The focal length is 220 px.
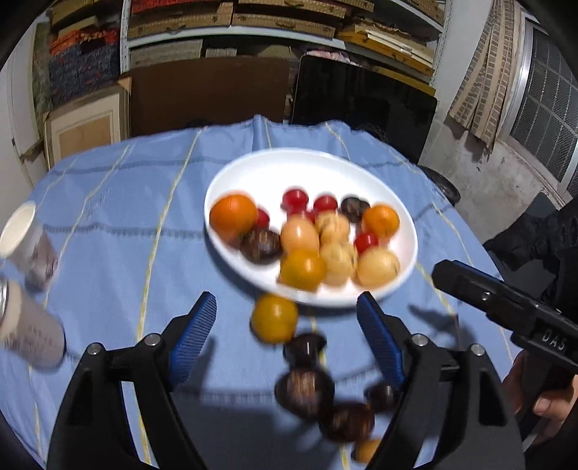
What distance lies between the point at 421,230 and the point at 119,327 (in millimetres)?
392

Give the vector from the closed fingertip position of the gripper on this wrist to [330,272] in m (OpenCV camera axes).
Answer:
(0.040, -0.004, 0.063)

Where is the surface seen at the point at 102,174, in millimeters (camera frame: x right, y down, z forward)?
(-338, -117, 295)

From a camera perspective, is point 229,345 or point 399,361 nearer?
point 399,361

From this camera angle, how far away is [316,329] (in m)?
0.187

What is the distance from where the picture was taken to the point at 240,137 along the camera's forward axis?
16.47 inches

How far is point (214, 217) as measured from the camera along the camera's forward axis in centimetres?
18.9

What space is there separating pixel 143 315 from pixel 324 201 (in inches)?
9.13

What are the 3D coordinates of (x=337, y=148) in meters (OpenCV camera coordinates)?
(0.107, -0.183, 0.418)

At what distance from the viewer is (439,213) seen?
33.7 centimetres

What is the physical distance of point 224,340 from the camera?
0.551ft

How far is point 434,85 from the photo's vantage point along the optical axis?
104.2 centimetres

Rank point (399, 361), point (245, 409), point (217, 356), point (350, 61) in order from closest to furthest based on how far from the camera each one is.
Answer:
point (399, 361) → point (245, 409) → point (217, 356) → point (350, 61)

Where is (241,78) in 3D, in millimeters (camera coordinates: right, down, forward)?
(-219, -799, 892)

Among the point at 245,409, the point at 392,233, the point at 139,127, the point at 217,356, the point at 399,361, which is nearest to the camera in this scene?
the point at 399,361

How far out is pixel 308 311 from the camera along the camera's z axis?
7.81 inches

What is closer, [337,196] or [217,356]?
[217,356]

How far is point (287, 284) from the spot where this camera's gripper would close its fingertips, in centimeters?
5.0

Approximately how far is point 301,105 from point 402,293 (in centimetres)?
108.4

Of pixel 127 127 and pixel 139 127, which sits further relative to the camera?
pixel 139 127

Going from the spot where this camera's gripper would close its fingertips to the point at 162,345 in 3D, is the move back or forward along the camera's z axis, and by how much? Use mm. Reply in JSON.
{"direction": "back", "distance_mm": 63}

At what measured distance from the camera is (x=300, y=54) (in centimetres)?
93.6

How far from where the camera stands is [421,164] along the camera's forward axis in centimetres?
143.2

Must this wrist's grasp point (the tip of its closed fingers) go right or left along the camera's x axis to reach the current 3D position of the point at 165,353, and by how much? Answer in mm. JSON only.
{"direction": "left", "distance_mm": 44}

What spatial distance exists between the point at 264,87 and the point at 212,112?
301mm

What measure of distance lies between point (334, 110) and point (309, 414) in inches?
49.20

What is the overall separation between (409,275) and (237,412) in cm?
23.7
